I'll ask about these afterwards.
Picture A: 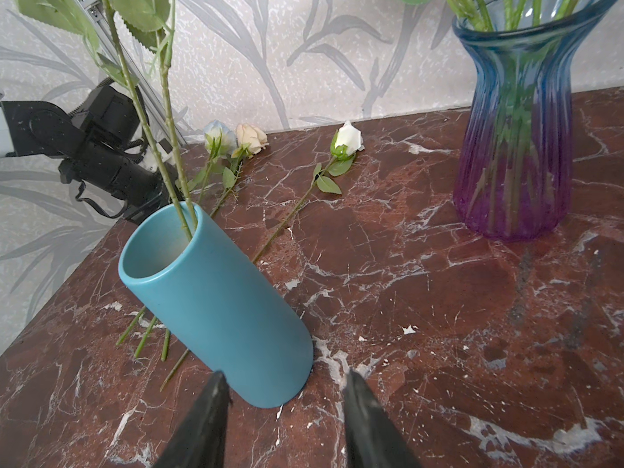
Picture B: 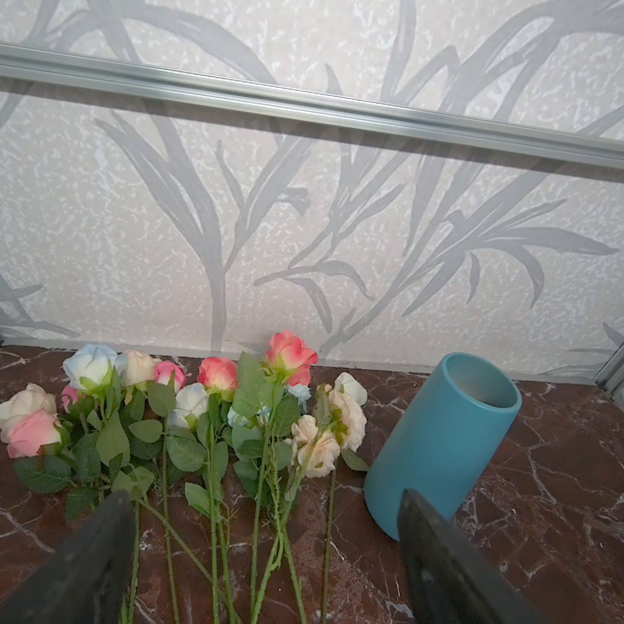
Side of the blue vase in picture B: right.
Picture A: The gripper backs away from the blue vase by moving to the right.
